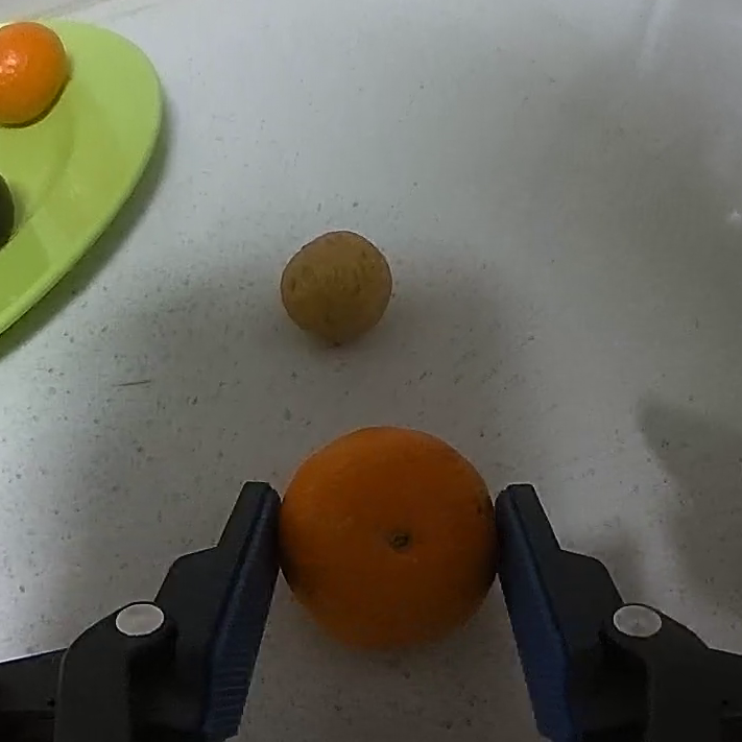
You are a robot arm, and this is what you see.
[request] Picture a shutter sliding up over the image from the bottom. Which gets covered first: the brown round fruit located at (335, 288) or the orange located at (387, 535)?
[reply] the orange
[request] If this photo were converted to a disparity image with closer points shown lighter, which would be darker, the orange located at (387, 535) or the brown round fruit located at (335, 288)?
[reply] the brown round fruit
